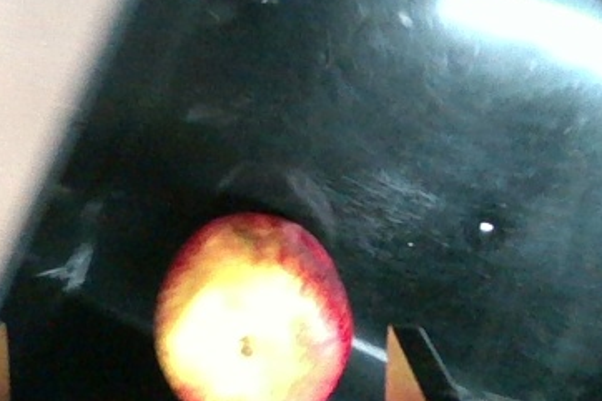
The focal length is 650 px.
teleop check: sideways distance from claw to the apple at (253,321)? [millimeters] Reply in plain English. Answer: Maybe 16 millimetres to the right.
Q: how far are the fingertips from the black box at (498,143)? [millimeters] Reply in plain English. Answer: That's about 165 millimetres.
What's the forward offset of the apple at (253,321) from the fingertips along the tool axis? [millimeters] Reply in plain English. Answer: 65 millimetres ahead.
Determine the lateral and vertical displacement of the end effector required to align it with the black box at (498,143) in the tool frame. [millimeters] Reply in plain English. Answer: You'd move 118 millimetres to the right and 42 millimetres up.
